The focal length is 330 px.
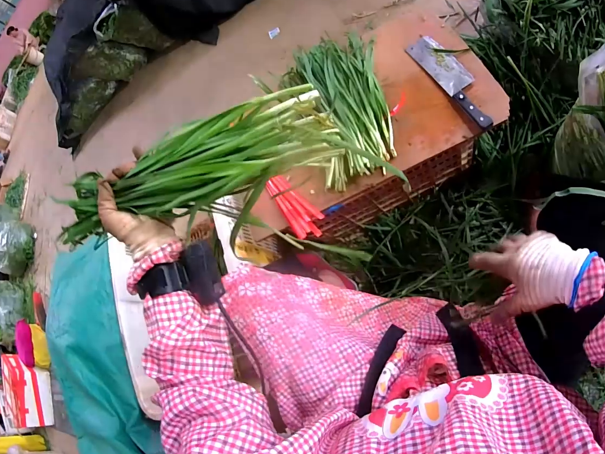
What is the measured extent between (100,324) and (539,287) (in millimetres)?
1012

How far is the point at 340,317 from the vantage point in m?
0.577

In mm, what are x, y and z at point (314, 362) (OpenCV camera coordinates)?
(18, 208, 483)

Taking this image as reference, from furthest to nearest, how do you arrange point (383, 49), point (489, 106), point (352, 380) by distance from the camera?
point (383, 49) > point (489, 106) > point (352, 380)

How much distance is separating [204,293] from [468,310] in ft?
1.240

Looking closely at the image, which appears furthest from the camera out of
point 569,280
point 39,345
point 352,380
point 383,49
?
point 39,345

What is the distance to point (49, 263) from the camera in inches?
67.39

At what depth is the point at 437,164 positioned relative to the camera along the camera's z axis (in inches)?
26.89

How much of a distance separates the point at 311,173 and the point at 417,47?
37.8 centimetres

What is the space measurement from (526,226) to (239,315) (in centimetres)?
65.3

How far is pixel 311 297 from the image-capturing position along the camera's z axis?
1.872 ft

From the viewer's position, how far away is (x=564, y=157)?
0.496m

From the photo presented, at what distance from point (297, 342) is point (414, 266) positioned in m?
0.379

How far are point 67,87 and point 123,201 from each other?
168.5 centimetres

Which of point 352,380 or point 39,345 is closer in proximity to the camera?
point 352,380

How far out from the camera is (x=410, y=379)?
39.2cm

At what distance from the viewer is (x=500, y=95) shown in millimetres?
536

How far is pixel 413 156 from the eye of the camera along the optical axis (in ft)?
1.972

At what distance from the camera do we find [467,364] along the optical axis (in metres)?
0.393

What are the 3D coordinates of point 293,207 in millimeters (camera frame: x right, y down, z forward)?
(-17, -39, 669)

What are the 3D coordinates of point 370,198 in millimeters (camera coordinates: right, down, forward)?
(146, -60, 708)

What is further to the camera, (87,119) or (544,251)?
(87,119)
